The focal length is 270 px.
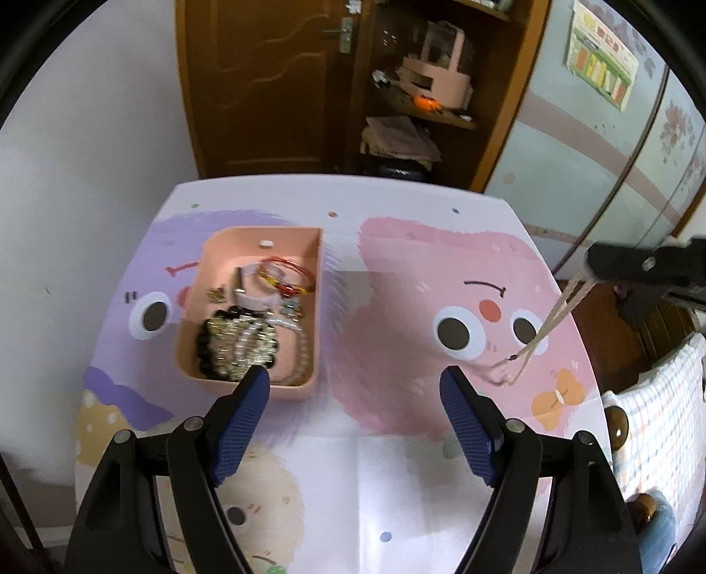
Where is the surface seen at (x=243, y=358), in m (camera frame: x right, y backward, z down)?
(-0.095, -0.224, 0.052)

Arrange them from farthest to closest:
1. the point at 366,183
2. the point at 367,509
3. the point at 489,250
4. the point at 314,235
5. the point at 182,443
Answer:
the point at 366,183 → the point at 489,250 → the point at 314,235 → the point at 367,509 → the point at 182,443

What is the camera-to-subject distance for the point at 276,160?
132.4 cm

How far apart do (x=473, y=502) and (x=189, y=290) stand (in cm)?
38.2

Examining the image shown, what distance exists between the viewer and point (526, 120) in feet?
1.889

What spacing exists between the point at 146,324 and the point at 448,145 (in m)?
1.102

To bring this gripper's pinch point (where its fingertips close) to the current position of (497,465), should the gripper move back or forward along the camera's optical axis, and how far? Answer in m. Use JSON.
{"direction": "back", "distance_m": 0.071}

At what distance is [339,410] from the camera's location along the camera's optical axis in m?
0.230

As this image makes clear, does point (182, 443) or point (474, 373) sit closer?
point (182, 443)

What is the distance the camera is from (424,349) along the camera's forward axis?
27.4 centimetres

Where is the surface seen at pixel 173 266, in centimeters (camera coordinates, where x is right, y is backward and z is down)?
(-23.5, -30.2, -4.5)

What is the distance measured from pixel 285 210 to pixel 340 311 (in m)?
0.189

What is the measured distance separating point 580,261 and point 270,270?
1715 mm

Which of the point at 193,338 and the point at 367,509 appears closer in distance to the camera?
the point at 367,509

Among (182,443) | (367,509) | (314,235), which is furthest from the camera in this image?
(314,235)

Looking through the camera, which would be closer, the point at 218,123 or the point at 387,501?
the point at 387,501

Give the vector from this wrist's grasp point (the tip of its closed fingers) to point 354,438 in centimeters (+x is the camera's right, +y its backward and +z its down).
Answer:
(0.3, -8.6, 8.6)

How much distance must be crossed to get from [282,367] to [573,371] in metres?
0.371

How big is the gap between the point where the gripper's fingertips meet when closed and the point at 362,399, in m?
0.122

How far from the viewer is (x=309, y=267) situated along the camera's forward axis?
317 millimetres

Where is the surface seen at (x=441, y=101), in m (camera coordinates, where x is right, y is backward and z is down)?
(0.297, -0.681, -0.650)

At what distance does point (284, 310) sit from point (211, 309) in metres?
0.084

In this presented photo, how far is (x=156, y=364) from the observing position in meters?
0.228

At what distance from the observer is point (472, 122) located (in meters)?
0.669

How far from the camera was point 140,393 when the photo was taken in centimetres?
20.6

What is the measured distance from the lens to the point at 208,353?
0.234 m

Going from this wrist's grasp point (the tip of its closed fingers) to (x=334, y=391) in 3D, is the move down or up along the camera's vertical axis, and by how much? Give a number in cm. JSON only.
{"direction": "down", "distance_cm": 4.9}
